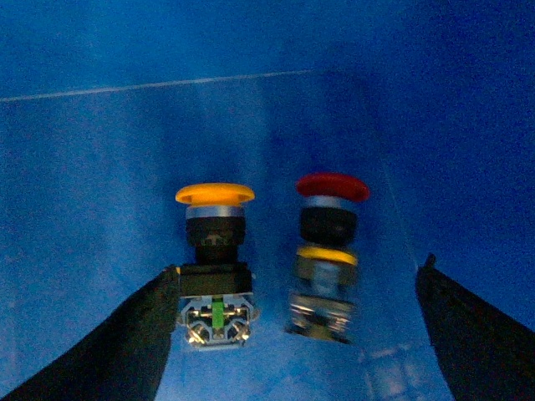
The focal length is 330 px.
Q1. What's the real length of the yellow button near (x=214, y=195), longest dimension? (Unit: inches)
A1. 1.6 inches.

Q2. Grasp planning: width of the yellow button near (x=214, y=195)? (Unit: inches)
A2. 0.4 inches.

Q3. Estimate how far from the lens the red button near (x=332, y=188) is. (Unit: inches)
A3. 6.9 inches.

